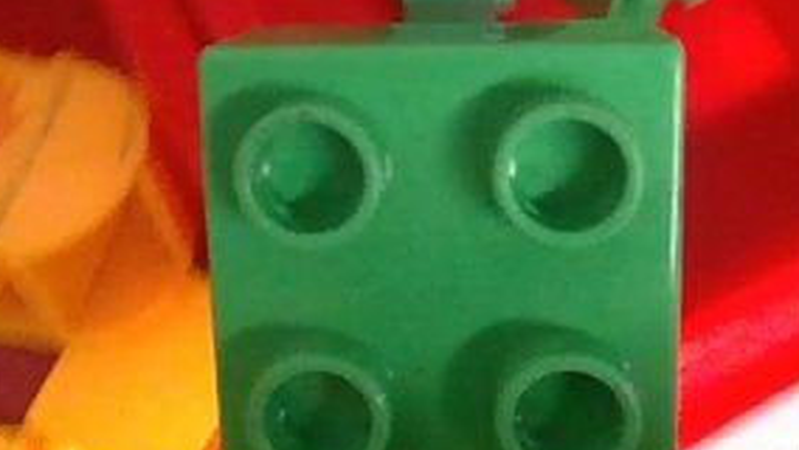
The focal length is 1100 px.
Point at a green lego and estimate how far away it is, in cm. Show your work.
Location: (445, 201)
Edge pixels: (223, 410), (676, 410)
Span in the image = 676 - 223 = 453 px
Real span ≈ 3.1 cm
Distance = focal length × real span / span in the image = 1100 × 3.1 / 453 = 7.5 cm
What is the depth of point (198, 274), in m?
0.200
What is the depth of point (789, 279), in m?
0.191
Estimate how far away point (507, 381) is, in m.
0.072
